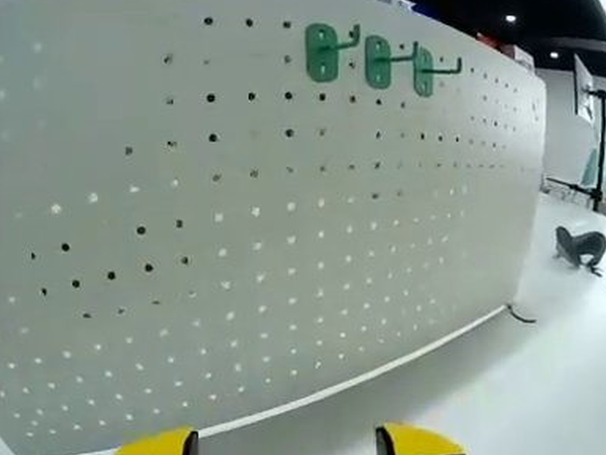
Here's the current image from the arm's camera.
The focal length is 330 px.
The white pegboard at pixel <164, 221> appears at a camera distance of 196 millimeters.
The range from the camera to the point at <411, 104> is 260 millimeters.
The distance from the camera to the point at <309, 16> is 200 millimeters.
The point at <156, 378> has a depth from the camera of 221 millimeters.
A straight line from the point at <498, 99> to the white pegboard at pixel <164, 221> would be 365 millimeters long.
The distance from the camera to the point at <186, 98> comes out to 182 millimeters.
